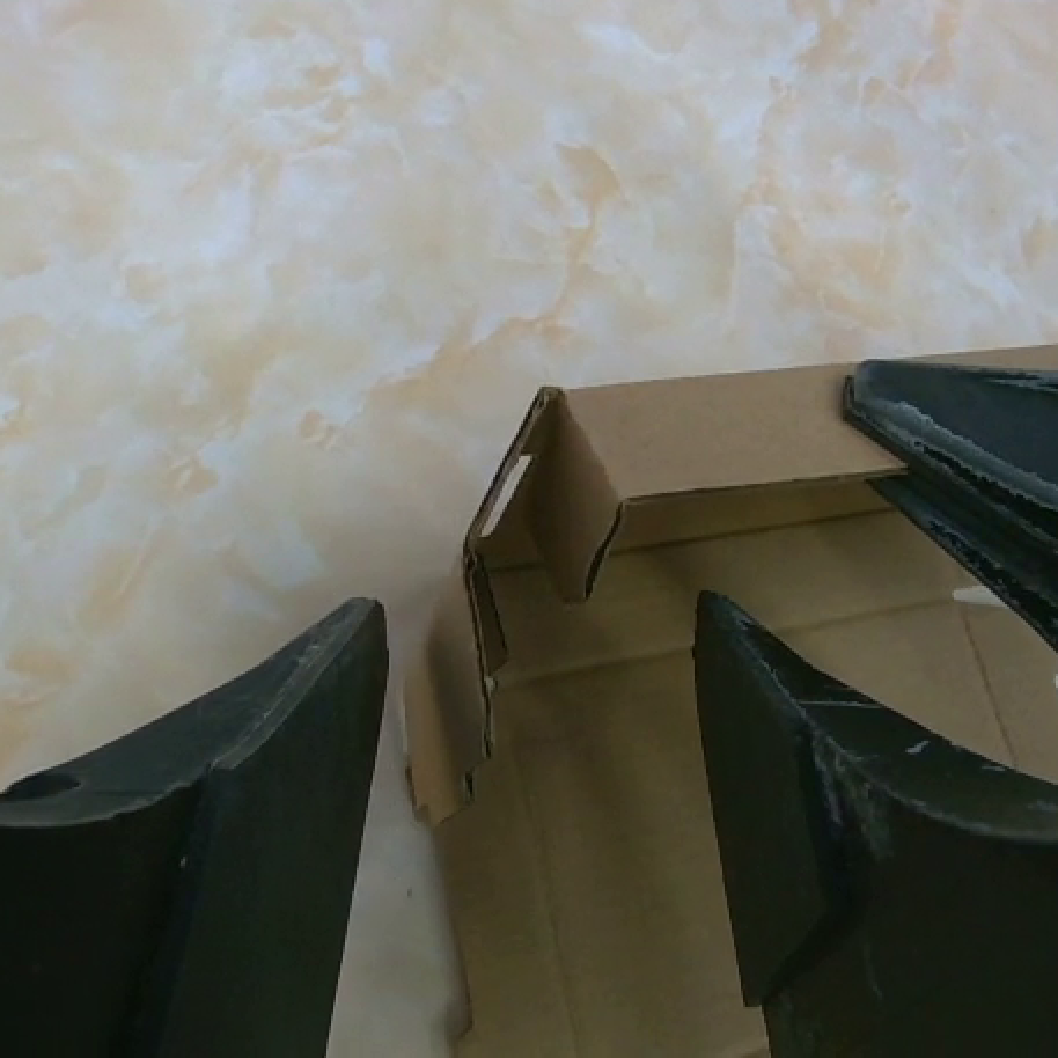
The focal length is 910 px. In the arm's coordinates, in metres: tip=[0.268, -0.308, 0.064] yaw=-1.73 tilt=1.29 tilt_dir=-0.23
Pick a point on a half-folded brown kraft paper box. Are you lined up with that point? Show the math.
Half-folded brown kraft paper box: pixel (704, 445)
Where the gripper would land, going straight down: (536, 620)
Gap right in the picture ≈ 0.015 m
Gap up in the picture ≈ 0.016 m
Picture right, in the arm's axes = (cos(yaw), sin(yaw)) = (cos(-1.73), sin(-1.73)) = (-0.159, -0.987)
Picture up, in the arm's axes = (-sin(yaw), cos(yaw)) = (0.987, -0.159)
Move = gap right · picture right + gap up · picture up = 0.015 · (-0.159, -0.987) + 0.016 · (0.987, -0.159) = (0.013, -0.017) m
Goal = tip + move = (0.268, -0.308) + (0.013, -0.017) = (0.281, -0.325) m
Distance to move = √(0.013² + (-0.017)²) = 0.021 m
Lined up (within 0.02 m)? 0.021 ≥ 0.02, so no
